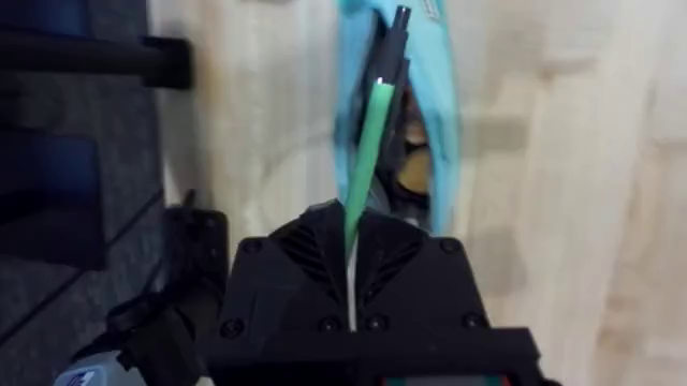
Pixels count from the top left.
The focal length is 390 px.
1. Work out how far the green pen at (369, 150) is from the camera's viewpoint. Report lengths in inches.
7.2 inches or so.
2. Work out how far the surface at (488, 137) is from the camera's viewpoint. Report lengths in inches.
14.0 inches or so.
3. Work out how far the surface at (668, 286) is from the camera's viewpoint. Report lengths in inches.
14.3 inches or so.
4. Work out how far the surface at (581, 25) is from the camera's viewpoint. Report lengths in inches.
12.8 inches or so.
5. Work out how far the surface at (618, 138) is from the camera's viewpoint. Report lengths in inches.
13.4 inches or so.
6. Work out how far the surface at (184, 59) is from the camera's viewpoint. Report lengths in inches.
14.6 inches or so.
